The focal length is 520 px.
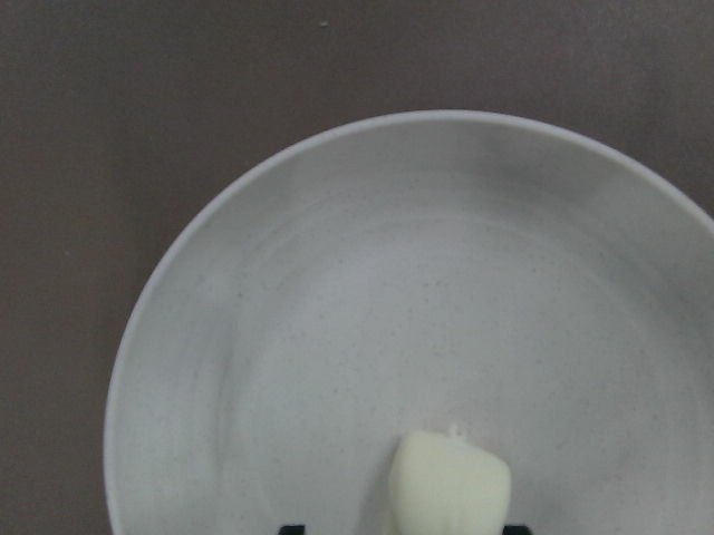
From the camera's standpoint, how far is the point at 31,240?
193 mm

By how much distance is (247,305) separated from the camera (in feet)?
0.573

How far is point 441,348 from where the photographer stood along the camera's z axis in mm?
170

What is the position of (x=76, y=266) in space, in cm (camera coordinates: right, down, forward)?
(-10.4, 0.0, 19.1)

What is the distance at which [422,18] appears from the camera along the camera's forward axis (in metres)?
0.174

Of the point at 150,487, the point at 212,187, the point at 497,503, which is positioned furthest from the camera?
the point at 212,187

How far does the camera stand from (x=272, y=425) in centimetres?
17.6

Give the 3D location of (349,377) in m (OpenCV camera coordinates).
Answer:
(-0.003, 0.038, 0.174)

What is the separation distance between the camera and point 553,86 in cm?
16.8

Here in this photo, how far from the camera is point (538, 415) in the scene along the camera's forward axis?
166 mm

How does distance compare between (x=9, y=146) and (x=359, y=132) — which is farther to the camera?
(x=9, y=146)

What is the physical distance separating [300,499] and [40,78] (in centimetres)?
18.1

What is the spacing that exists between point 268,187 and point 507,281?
0.082 meters

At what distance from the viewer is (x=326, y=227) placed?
17.1 centimetres

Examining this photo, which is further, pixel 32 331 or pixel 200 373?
pixel 32 331

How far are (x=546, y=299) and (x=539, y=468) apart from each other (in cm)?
5.4

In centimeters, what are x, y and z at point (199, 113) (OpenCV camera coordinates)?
(-5.7, -5.5, 18.5)

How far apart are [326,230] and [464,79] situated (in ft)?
0.224

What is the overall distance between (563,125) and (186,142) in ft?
0.426

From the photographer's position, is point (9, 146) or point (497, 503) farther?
point (9, 146)

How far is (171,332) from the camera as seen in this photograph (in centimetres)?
16.7

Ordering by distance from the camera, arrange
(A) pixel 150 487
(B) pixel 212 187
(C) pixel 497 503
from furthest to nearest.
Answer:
(B) pixel 212 187 → (A) pixel 150 487 → (C) pixel 497 503

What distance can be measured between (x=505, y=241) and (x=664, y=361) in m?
0.060
